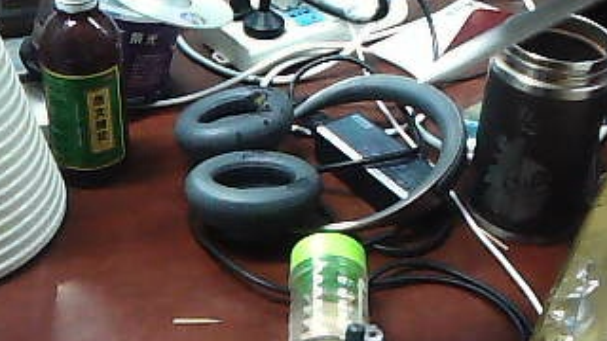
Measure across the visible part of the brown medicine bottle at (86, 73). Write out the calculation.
True span ≈ 5.6 cm
Edge pixels: (42, 78), (119, 71)
Span in the image = √((119 − 42)² + (78 − 71)²) = 77 px
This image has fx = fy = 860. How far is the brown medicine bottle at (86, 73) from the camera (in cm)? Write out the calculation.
Depth = focal length × true span / span in the image = 860 × 5.6 / 77 = 62.5 cm
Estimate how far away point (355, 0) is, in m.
0.893
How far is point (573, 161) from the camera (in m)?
0.599
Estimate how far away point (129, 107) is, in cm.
76.3
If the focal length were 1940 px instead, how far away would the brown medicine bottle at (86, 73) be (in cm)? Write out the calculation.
Depth = focal length × true span / span in the image = 1940 × 5.6 / 77 = 141.1 cm
